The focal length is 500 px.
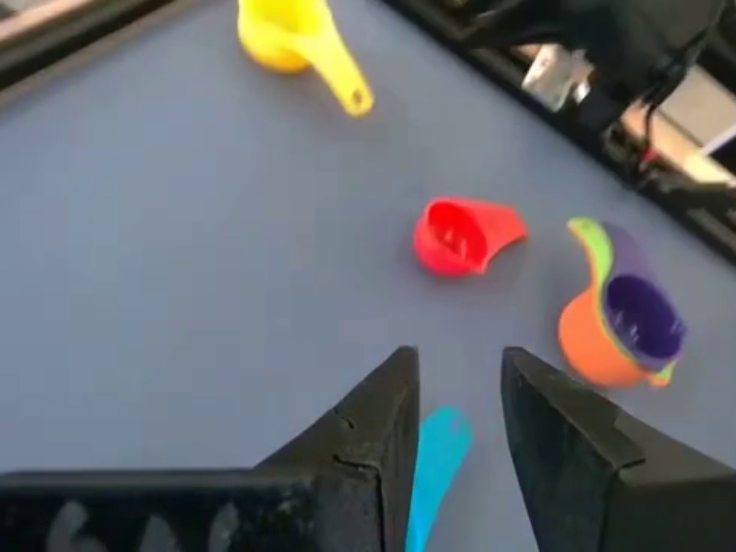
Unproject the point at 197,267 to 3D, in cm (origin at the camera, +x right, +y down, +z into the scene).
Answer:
(-10.6, -0.5, 32.4)

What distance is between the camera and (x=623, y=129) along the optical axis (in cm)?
55.2

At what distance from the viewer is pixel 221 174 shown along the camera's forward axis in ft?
1.192

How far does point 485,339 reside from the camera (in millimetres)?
373

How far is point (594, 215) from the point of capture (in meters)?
0.493

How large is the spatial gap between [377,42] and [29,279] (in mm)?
371

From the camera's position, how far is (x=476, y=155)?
1.545 feet

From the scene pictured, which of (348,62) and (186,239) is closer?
(186,239)

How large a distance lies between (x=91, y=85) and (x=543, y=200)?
15.15 inches

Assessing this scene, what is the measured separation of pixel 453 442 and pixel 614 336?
14.4cm

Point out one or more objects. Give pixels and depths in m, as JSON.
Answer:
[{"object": "orange cup", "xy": [591, 341], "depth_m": 0.360}]

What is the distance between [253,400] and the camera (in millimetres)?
297

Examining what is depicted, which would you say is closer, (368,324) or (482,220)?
(368,324)

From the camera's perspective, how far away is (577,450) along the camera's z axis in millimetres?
65

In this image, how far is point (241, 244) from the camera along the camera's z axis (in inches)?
13.48

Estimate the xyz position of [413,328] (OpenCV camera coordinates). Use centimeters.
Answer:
(3.3, 3.8, 35.6)

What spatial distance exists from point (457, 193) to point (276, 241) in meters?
0.172

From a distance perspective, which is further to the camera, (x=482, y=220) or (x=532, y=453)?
(x=482, y=220)
